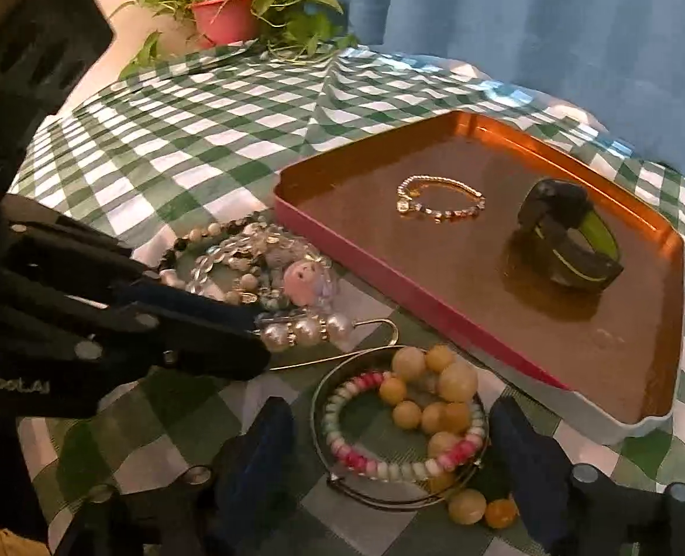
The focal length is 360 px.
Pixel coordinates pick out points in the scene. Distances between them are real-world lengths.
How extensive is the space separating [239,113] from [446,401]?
36.4 centimetres

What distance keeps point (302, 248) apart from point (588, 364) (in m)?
0.15

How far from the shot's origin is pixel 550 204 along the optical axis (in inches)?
7.09

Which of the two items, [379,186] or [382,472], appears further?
[379,186]

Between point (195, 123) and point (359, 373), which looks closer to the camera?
point (359, 373)

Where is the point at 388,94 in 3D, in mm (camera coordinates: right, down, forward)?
(50, -231, 406)

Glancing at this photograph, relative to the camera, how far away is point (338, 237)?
0.17 metres

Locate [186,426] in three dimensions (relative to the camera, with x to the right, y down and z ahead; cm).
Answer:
(-6.1, 5.4, 11.9)

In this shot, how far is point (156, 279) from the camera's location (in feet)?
0.41

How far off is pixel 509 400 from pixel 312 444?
0.07 metres

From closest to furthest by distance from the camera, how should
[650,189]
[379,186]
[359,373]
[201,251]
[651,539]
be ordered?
[651,539] → [359,373] → [201,251] → [379,186] → [650,189]

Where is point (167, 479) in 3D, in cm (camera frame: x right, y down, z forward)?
(-6.6, 6.9, 10.3)

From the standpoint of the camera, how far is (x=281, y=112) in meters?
0.35

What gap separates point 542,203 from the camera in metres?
0.18

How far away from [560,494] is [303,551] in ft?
0.26

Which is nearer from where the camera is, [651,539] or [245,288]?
[651,539]

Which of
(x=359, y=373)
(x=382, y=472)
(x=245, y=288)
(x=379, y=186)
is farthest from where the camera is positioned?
(x=379, y=186)

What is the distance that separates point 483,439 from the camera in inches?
3.98

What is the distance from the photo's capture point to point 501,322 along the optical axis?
0.16 meters

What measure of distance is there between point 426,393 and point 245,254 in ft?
0.36

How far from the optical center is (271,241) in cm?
18.0

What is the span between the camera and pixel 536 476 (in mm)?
68

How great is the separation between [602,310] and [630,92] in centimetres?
36.6
